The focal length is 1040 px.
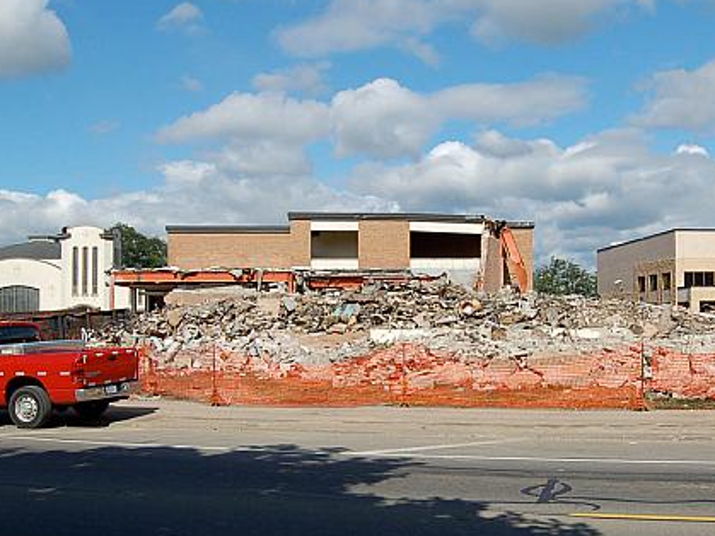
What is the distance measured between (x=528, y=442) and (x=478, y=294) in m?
21.7

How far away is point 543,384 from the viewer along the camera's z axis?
2249 centimetres

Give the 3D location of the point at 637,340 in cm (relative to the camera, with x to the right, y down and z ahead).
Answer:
(815, 212, 2969)

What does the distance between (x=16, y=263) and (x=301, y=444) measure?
204 feet

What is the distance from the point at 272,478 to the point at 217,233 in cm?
4536

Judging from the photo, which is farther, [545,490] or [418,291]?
[418,291]

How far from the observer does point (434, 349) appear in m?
28.5

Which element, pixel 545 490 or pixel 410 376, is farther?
pixel 410 376

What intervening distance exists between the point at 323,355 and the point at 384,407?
9009mm

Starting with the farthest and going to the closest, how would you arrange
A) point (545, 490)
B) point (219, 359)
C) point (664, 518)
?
point (219, 359), point (545, 490), point (664, 518)

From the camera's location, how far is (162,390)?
80.4 feet

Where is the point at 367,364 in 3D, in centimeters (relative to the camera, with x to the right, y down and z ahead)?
(26, 236, 2541)

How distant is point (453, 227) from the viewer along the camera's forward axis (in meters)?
58.2

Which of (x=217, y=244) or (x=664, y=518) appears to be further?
(x=217, y=244)

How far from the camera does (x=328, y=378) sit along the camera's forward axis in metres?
24.9

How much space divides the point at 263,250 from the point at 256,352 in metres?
27.0

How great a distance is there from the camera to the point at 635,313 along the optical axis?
34823 mm

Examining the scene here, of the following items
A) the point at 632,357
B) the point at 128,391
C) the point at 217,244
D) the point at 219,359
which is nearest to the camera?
the point at 128,391

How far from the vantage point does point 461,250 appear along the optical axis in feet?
215

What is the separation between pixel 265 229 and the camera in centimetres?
5732

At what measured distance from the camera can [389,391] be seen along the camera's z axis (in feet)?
74.5

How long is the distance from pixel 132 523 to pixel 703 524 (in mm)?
5118

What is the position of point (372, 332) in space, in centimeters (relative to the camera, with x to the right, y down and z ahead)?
(49, 200, 3237)
